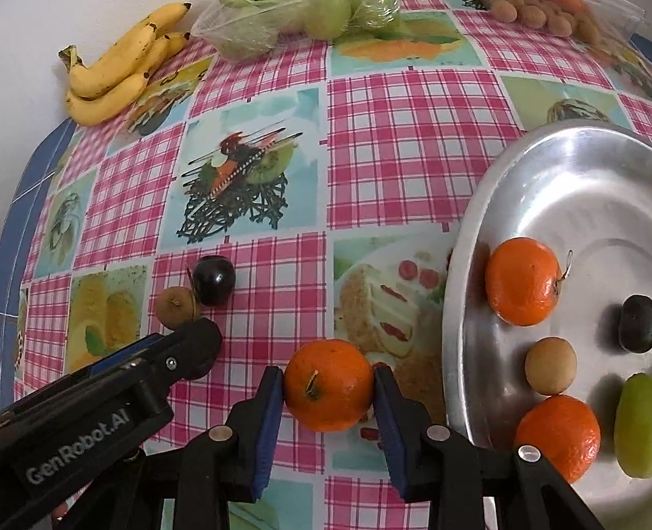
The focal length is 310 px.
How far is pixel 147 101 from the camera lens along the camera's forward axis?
11.17 inches

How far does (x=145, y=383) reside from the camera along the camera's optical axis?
6.9 centimetres

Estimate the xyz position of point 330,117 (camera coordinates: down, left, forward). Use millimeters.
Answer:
(-99, -3, 192)

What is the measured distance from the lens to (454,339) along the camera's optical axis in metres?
0.10

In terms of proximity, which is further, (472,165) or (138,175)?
(138,175)

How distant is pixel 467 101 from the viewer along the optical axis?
0.17m

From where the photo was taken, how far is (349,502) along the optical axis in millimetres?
118

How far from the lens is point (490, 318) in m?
0.12

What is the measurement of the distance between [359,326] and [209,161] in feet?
0.53

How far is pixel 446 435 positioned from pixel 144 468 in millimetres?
83

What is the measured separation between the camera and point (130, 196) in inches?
8.91

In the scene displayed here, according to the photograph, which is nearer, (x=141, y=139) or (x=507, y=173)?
(x=507, y=173)

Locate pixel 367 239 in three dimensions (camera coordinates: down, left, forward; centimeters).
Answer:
(-1.3, -2.1, 15.8)

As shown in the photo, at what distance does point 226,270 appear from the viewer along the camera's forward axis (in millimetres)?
156

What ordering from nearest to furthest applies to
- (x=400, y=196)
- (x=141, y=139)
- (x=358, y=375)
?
(x=358, y=375), (x=400, y=196), (x=141, y=139)

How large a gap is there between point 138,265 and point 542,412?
0.26m

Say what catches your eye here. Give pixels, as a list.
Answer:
- silver tray (590, 150)

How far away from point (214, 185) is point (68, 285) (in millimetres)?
184
